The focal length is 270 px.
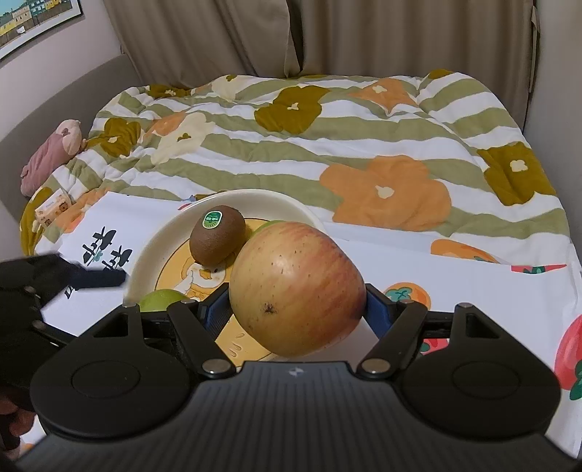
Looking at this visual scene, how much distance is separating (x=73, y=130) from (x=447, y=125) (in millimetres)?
1404

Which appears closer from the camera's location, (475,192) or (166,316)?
(166,316)

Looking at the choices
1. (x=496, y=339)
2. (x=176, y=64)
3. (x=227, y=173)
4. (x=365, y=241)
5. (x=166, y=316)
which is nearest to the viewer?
(x=496, y=339)

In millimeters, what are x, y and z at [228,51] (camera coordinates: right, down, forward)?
(-313, -824, 1080)

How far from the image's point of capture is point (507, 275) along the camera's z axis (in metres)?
0.19

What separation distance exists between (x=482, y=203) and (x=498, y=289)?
1.142ft

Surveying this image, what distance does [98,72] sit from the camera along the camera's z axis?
1.03m

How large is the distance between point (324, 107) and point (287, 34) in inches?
16.90

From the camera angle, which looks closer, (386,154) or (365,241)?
(365,241)

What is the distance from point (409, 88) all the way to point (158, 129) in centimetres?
99.2

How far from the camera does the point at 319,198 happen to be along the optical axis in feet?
1.80

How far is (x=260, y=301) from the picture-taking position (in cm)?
10.0

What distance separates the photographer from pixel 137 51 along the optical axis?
3.916ft

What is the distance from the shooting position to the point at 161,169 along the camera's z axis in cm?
78.5

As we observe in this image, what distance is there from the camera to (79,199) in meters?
0.77

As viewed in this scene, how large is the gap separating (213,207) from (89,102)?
4.499 feet

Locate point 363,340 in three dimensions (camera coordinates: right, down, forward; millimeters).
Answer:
(53, 89, 187)

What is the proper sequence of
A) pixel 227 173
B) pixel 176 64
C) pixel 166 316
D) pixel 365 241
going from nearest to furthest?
pixel 166 316 < pixel 365 241 < pixel 227 173 < pixel 176 64

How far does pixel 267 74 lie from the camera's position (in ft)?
3.54

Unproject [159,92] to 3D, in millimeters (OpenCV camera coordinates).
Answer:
(-732, -709, 1217)

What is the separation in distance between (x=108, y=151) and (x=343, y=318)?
1.15 metres

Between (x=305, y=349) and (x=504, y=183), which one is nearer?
(x=305, y=349)

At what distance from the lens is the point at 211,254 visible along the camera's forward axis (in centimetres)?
24.1
